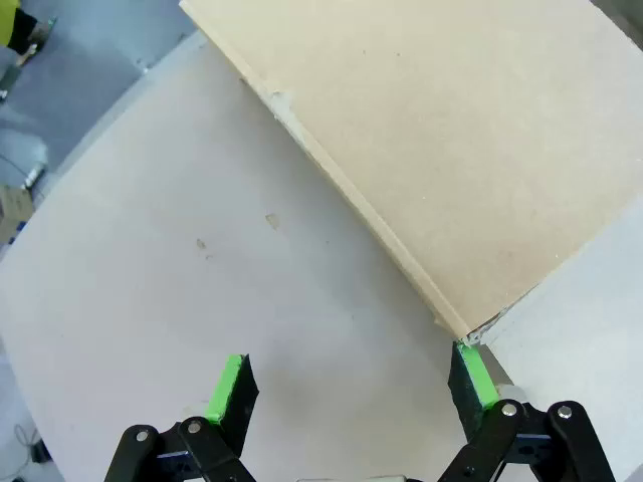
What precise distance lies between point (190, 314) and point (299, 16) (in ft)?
0.71

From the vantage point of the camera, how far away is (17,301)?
0.31 meters

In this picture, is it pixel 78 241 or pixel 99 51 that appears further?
pixel 99 51

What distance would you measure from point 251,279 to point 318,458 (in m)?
0.14

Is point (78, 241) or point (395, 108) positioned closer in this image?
point (395, 108)

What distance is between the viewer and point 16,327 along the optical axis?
30.8cm

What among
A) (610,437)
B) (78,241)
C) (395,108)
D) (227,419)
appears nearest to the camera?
(227,419)

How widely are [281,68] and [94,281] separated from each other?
10.20 inches

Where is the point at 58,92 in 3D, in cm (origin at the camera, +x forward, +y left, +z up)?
(118.7, 121.2, 74.6)

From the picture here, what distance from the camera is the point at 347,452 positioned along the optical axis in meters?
0.23

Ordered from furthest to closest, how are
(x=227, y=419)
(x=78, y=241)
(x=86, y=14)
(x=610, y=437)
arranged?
1. (x=86, y=14)
2. (x=78, y=241)
3. (x=610, y=437)
4. (x=227, y=419)

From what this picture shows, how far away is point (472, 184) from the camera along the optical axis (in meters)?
0.13

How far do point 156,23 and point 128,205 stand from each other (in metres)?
1.42

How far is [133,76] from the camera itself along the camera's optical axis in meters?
1.31

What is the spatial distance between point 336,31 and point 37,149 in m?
1.87

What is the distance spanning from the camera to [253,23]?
15.7 cm

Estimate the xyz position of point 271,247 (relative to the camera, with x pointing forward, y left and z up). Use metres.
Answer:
(0.257, 0.041, 0.008)

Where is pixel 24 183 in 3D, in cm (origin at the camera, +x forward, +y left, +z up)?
(135.8, 154.7, 38.6)

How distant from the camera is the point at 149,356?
0.27 meters

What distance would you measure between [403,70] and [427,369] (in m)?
0.18

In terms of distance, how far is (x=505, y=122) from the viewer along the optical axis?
0.12 metres

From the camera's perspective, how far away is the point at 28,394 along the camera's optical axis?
29.8 centimetres

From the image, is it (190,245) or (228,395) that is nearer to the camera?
(228,395)
